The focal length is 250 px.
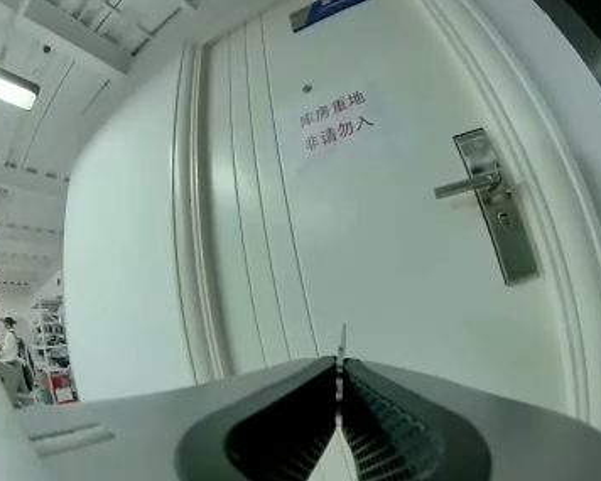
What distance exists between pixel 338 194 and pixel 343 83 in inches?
12.57

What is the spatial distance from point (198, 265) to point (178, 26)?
139.1 centimetres

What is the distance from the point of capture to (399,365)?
47.8 cm

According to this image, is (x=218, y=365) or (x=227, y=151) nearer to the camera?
(x=218, y=365)

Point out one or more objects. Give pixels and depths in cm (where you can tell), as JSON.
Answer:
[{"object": "lock plate", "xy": [500, 213], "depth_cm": 39.7}, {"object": "key", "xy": [341, 350]}]

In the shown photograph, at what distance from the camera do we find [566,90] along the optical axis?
12.00 inches

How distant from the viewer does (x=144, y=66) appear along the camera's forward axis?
1.251m

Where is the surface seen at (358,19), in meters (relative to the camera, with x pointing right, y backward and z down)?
(0.148, -0.619, -0.682)

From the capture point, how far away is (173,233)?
2.627 feet

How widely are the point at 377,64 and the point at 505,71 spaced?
0.326 meters

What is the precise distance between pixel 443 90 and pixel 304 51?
0.461 metres

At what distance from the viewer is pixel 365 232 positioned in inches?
21.61

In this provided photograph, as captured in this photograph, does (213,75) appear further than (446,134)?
Yes

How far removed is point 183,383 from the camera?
0.746 m

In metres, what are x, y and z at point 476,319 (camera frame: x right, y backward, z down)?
(0.340, -0.413, 0.161)

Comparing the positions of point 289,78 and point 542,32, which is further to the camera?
point 289,78

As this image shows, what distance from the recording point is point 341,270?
56.8 centimetres

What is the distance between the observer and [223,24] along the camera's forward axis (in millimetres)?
907
